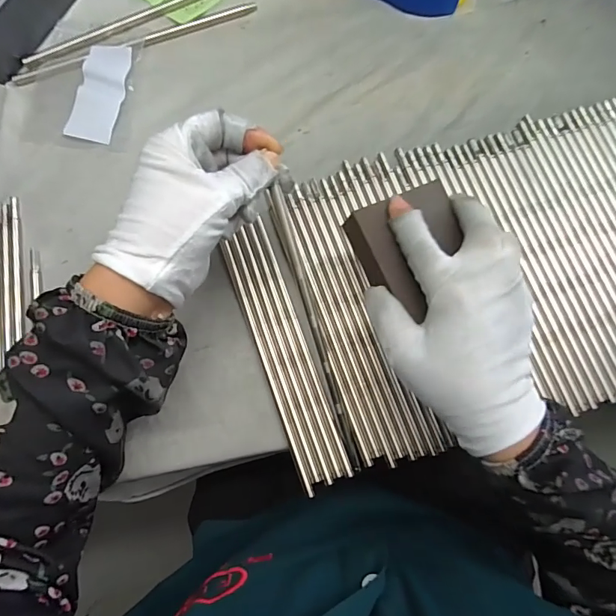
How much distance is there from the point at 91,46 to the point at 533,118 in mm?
402

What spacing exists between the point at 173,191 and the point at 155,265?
40 mm

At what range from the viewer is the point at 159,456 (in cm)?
32.2

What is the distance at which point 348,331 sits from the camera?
337mm

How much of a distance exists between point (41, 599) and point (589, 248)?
0.44 meters

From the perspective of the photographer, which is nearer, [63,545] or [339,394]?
[63,545]

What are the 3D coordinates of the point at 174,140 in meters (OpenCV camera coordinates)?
(-0.071, -0.089, 0.236)

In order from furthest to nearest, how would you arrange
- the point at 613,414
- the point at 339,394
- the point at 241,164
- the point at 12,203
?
the point at 613,414 → the point at 12,203 → the point at 339,394 → the point at 241,164

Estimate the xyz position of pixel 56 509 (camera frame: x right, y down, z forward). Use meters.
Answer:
(-0.136, 0.109, 0.231)

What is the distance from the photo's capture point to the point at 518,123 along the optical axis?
384 millimetres

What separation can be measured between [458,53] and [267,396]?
355 mm

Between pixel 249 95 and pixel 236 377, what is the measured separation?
0.26m

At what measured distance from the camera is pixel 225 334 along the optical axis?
0.34 metres

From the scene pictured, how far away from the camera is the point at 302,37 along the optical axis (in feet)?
1.35

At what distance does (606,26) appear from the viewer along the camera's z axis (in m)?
0.41

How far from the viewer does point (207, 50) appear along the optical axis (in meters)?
0.40

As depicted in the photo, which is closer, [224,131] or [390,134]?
[224,131]

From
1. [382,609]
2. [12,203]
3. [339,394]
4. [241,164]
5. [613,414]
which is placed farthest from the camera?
[613,414]

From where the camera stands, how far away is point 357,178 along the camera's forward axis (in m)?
0.37

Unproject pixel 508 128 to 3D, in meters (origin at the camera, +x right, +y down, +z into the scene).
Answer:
(0.176, -0.157, 0.383)

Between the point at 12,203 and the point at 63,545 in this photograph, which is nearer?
the point at 63,545

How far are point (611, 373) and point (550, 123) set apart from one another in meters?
0.22

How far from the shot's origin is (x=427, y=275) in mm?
247
